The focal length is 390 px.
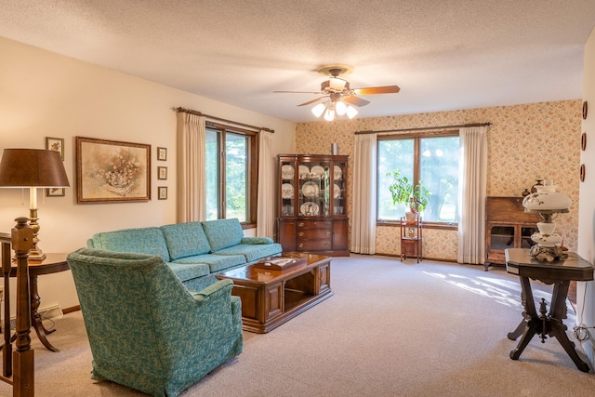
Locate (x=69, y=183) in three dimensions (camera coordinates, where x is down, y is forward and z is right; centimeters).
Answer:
(-14, 372, -220)

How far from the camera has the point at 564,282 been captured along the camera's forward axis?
308 cm

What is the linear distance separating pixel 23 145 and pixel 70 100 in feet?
2.23

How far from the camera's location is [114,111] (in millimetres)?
4520

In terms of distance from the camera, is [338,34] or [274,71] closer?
[338,34]

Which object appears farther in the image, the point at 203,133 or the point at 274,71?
the point at 203,133

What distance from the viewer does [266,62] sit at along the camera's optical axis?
13.8ft

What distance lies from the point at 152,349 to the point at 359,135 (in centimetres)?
605

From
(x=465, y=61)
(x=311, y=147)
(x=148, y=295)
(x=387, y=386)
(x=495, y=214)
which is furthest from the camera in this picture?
(x=311, y=147)

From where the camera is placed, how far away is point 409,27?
325 centimetres

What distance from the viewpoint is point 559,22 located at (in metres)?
3.16

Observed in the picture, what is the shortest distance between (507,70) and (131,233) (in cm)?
464

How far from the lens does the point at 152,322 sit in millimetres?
2283

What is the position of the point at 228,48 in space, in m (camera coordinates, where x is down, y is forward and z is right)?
(-1.47, 3.79, -0.68)

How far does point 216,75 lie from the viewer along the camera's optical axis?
469cm

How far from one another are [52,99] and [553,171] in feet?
22.7

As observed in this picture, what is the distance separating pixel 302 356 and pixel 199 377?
84 cm

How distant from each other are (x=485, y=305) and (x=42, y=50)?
17.7ft

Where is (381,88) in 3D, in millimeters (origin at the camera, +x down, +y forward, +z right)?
(-1141, 4020, 875)

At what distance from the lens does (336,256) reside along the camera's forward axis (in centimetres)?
734

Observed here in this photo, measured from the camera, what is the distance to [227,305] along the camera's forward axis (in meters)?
2.86

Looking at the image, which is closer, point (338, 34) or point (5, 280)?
point (5, 280)

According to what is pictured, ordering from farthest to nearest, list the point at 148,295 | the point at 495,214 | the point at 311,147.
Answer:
the point at 311,147 → the point at 495,214 → the point at 148,295
